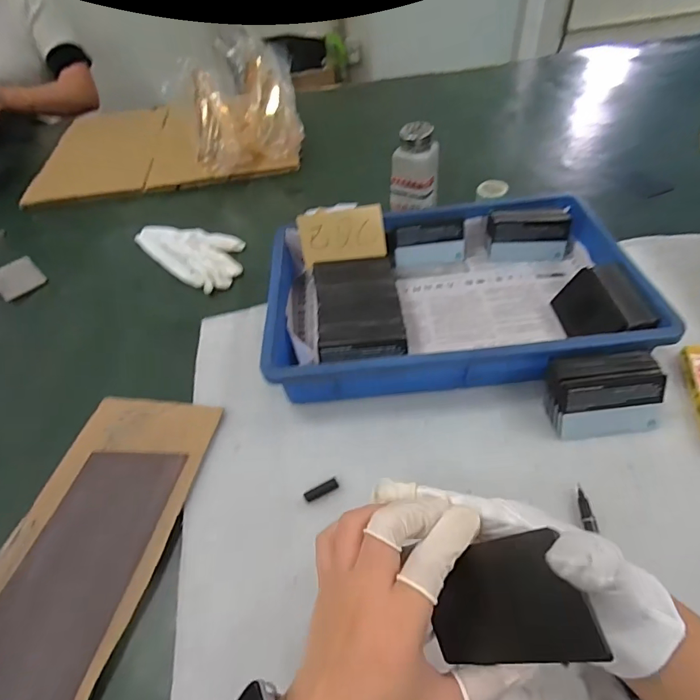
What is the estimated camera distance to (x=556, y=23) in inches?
60.08

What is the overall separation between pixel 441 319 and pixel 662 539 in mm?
275

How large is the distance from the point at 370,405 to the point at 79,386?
0.309 m

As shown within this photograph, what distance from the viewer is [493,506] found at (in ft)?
0.850

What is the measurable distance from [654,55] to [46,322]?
1285mm

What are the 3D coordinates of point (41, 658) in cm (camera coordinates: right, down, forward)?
(-21.3, 21.3, 30.6)

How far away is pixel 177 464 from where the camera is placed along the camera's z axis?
399 millimetres

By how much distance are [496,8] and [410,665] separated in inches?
60.79

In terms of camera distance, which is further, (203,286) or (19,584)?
(203,286)

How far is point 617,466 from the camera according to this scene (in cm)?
37.0

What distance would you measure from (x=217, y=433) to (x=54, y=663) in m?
0.195

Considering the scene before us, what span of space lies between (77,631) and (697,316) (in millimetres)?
621

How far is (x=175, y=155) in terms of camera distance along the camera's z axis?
2.750 feet

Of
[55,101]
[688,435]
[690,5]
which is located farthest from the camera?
[690,5]

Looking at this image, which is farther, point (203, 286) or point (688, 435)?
point (203, 286)

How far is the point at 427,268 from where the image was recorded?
1.837ft

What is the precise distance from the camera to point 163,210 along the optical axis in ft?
2.395

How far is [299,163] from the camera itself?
77.2 centimetres

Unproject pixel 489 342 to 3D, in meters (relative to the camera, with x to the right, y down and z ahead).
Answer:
(0.146, -0.008, 0.463)

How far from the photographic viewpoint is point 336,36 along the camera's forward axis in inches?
63.35

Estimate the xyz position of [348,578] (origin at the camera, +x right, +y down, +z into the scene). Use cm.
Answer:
(-0.1, 11.7, 22.7)

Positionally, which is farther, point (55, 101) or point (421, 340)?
point (55, 101)

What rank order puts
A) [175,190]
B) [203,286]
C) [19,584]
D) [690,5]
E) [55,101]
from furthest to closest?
[690,5] → [55,101] → [175,190] → [203,286] → [19,584]
